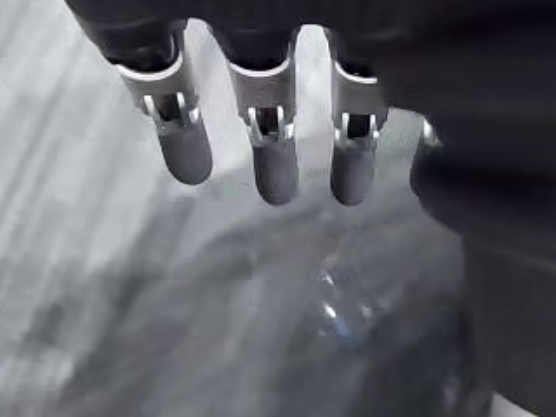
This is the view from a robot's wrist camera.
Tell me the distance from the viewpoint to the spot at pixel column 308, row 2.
approx. 0.085m
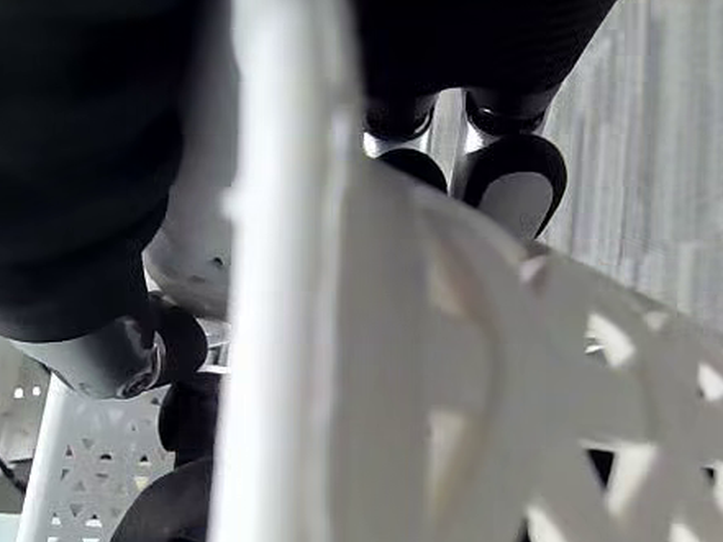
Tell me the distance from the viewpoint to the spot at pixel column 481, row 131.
approx. 0.105m
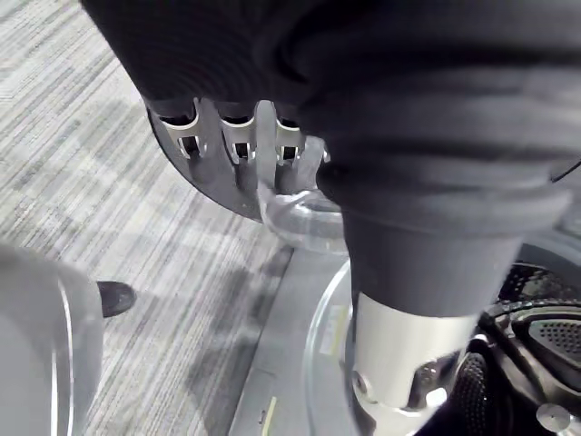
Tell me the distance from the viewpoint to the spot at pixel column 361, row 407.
approx. 0.091m
